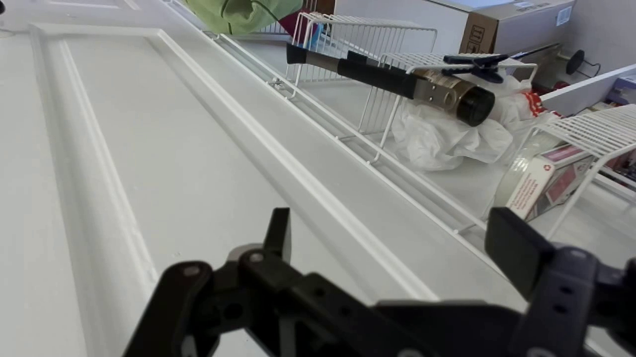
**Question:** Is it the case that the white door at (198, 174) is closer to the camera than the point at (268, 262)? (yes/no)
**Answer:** No.

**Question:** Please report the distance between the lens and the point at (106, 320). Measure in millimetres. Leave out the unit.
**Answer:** 233

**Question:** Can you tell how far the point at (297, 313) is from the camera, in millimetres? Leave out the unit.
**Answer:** 88

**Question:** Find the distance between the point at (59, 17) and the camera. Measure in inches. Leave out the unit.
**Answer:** 26.9

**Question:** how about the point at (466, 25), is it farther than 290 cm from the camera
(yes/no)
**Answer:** No.

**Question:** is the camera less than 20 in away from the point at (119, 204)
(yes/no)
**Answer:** Yes.

